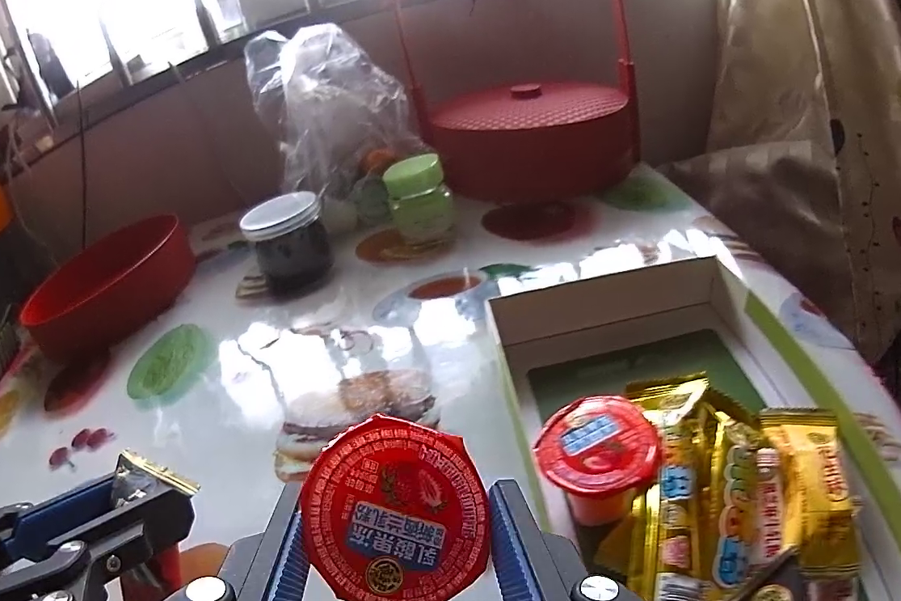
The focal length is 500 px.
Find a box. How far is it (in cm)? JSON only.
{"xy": [575, 330], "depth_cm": 27.6}
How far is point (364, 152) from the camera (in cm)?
45.6
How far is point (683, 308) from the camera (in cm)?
26.7
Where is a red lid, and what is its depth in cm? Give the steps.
Position in the image: (391, 501)
Edges: (309, 559), (476, 475)
Size in pixels = sqrt((476 - 309)^2 + (559 - 475)^2) = 187 px
Physical size: about 4.2 cm
Depth = focal length * physical size / size in pixels = 500 * 4.2 / 187 = 11.2 cm
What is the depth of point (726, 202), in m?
0.508
